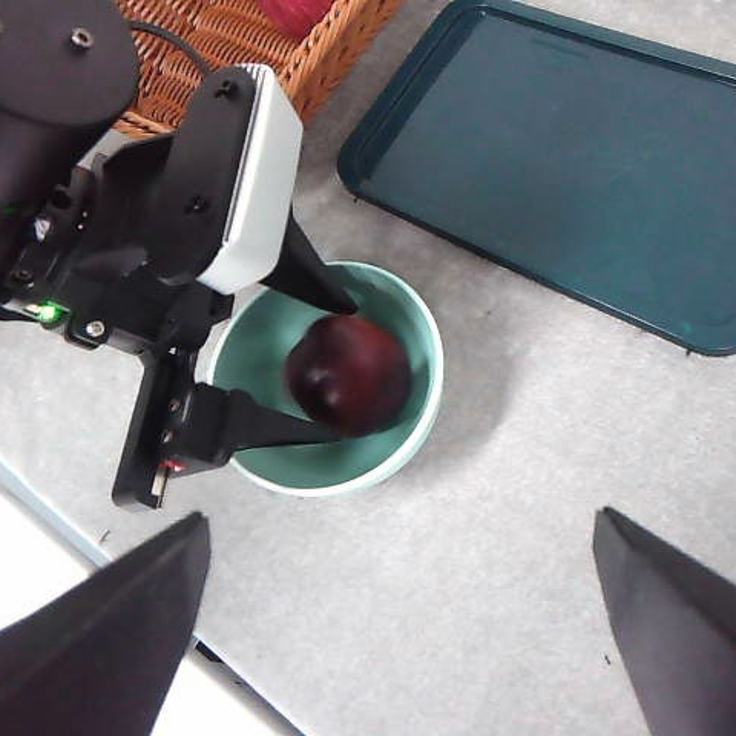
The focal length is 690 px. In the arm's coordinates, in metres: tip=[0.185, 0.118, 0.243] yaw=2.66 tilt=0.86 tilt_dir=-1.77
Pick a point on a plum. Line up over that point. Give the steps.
Plum: pixel (348, 373)
Going straight down, the gripper lands at: (544, 635)
Error right in the picture ≈ -0.075 m
Error up in the picture ≈ 0.109 m
Picture right, in the arm's axes = (cos(yaw), sin(yaw)) = (cos(2.66), sin(2.66)) = (-0.886, 0.463)
Picture up, in the arm's axes = (-sin(yaw), cos(yaw)) = (-0.463, -0.886)
Move = error right × picture right + error up × picture up = -0.075 × (-0.886, 0.463) + 0.109 × (-0.463, -0.886) = (0.016, -0.131) m
Goal = tip + move = (0.185, 0.118) + (0.016, -0.131) = (0.201, -0.013) m
Length of the move = √(0.016² + (-0.131)²) = 0.132 m
Lined up to begin with (within 0.02 m)? 0.132 ≥ 0.02, so no
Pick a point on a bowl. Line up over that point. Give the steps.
Bowl: pixel (420, 407)
Going straight down, the gripper lands at: (544, 635)
Error right in the picture ≈ -0.050 m
Error up in the picture ≈ 0.104 m
Picture right, in the arm's axes = (cos(yaw), sin(yaw)) = (cos(2.66), sin(2.66)) = (-0.886, 0.463)
Picture up, in the arm's axes = (-sin(yaw), cos(yaw)) = (-0.463, -0.886)
Move = error right × picture right + error up × picture up = -0.050 × (-0.886, 0.463) + 0.104 × (-0.463, -0.886) = (-0.004, -0.115) m
Goal = tip + move = (0.185, 0.118) + (-0.004, -0.115) = (0.181, 0.003) m
Length of the move = √((-0.004)² + (-0.115)²) = 0.115 m
Lined up to begin with (within 0.02 m)? 0.115 ≥ 0.02, so no
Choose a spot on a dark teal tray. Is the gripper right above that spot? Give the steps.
Dark teal tray: pixel (606, 167)
Going straight down, the gripper lands at: (544, 635)
Error right in the picture ≈ 0.054 m
Error up in the picture ≈ 0.244 m
Picture right, in the arm's axes = (cos(yaw), sin(yaw)) = (cos(2.66), sin(2.66)) = (-0.886, 0.463)
Picture up, in the arm's axes = (-sin(yaw), cos(yaw)) = (-0.463, -0.886)
Move = error right × picture right + error up × picture up = 0.054 × (-0.886, 0.463) + 0.244 × (-0.463, -0.886) = (-0.161, -0.191) m
Goal = tip + move = (0.185, 0.118) + (-0.161, -0.191) = (0.024, -0.073) m
Length of the move = √((-0.161)² + (-0.191)²) = 0.250 m
Lined up (within 0.02 m)? 0.250 ≥ 0.02, so no
